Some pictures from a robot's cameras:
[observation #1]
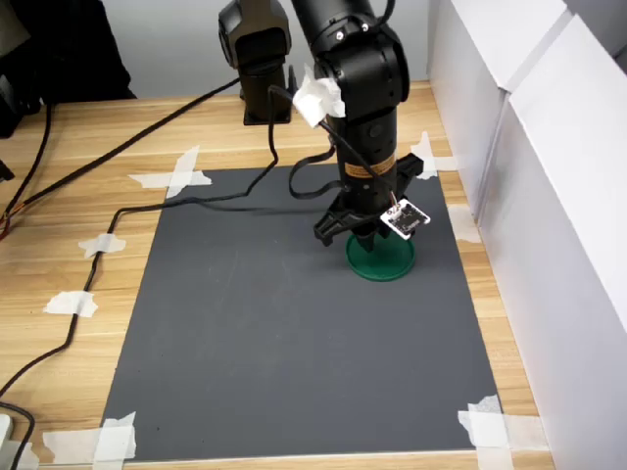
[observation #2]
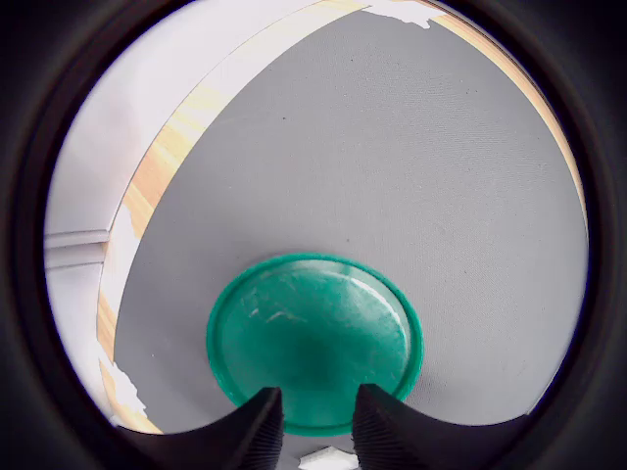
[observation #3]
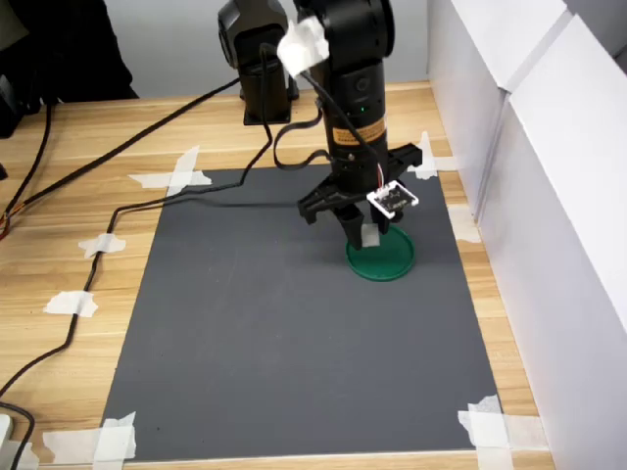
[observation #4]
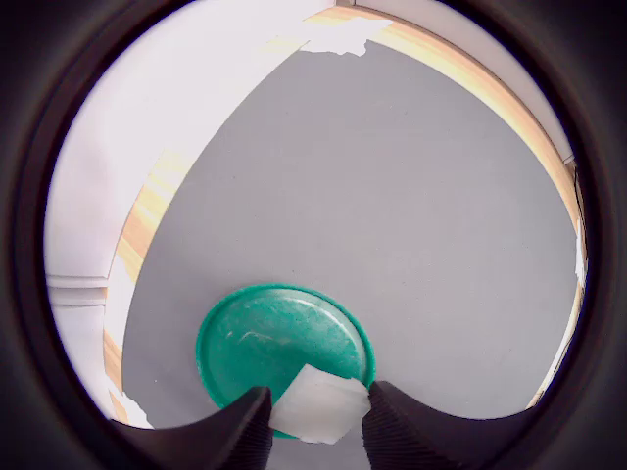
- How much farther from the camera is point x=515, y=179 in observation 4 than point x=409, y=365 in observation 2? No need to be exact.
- 34mm
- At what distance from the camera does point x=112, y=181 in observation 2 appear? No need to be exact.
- 95mm
